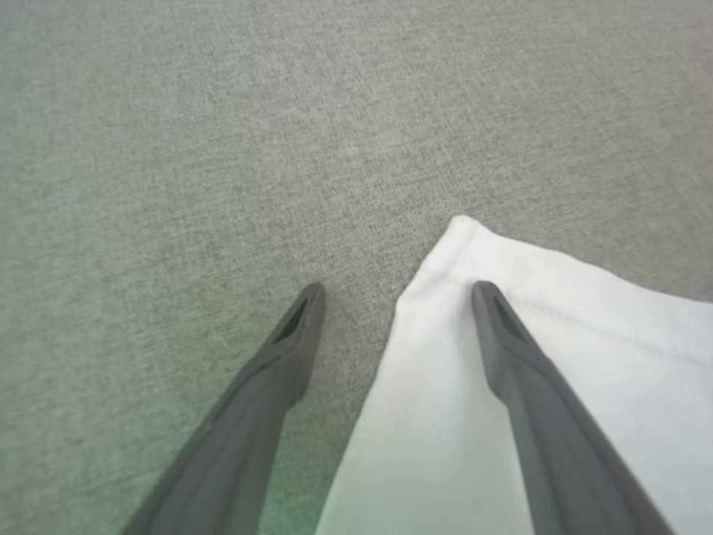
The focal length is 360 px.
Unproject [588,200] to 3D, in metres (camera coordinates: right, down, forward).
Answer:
(0.076, -0.022, 0.110)

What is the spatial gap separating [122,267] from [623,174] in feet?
0.518

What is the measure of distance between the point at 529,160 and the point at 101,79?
145 millimetres

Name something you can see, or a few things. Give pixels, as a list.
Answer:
- white cloth [587, 400]

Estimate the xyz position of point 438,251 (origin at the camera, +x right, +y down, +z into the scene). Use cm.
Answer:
(2.4, -0.5, 10.3)

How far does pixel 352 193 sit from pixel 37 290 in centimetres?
9.0

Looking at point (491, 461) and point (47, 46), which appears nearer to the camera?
point (491, 461)

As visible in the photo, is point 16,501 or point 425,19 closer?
point 16,501

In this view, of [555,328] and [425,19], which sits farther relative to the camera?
[425,19]

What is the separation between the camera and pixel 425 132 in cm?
11.8

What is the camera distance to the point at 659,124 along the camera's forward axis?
12.1 centimetres

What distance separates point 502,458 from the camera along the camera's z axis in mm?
85

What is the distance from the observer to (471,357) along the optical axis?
9.3 centimetres

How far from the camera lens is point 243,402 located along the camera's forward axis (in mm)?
71

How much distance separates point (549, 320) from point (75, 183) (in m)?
0.145

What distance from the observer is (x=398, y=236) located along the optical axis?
106 mm

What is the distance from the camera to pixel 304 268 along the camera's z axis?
10.3cm

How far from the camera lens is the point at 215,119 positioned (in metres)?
0.120
